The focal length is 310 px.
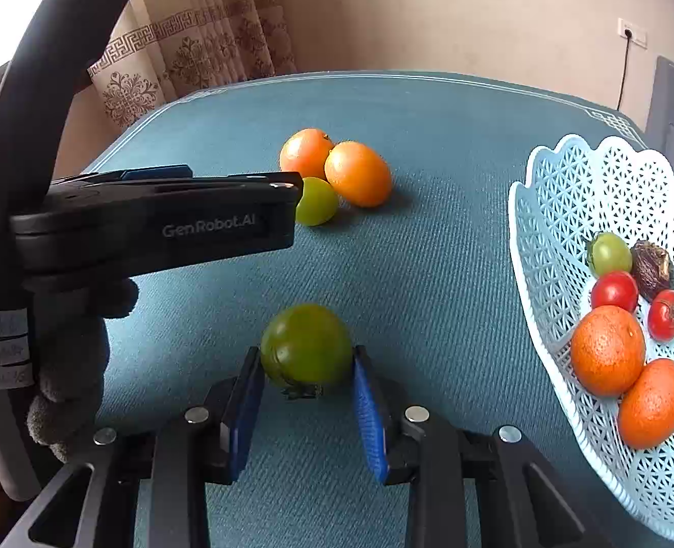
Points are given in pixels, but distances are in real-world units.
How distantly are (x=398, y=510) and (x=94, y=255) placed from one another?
5.15 inches

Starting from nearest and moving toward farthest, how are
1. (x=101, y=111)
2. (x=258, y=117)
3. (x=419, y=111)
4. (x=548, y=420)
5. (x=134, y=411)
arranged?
(x=548, y=420) < (x=134, y=411) < (x=419, y=111) < (x=258, y=117) < (x=101, y=111)

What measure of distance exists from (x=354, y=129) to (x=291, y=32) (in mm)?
1224

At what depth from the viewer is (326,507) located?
0.320 ft

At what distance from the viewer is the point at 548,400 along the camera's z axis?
0.108 meters

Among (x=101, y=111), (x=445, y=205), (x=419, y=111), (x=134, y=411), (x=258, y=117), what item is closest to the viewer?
(x=134, y=411)

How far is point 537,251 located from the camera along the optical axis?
124mm

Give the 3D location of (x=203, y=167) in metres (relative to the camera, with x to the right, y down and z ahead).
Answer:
(-0.122, -0.099, 0.259)

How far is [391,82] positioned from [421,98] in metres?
0.070

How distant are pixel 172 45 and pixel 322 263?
726 millimetres

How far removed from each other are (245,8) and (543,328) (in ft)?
3.631

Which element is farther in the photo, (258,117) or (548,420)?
(258,117)

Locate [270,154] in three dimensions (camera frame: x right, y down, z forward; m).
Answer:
(-0.056, -0.104, 0.254)

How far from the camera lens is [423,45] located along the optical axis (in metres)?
0.989

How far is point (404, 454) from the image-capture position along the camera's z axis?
2.64 inches

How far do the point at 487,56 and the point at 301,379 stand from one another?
4.556ft

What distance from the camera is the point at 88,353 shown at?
0.289 feet

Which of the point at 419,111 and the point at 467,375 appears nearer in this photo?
the point at 467,375

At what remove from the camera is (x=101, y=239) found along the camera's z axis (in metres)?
0.059

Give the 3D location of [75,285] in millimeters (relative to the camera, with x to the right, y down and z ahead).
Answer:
(-63, 3, 57)

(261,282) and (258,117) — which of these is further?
(258,117)

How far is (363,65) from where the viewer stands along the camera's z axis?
1131 mm

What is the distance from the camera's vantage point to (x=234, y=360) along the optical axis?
0.466ft
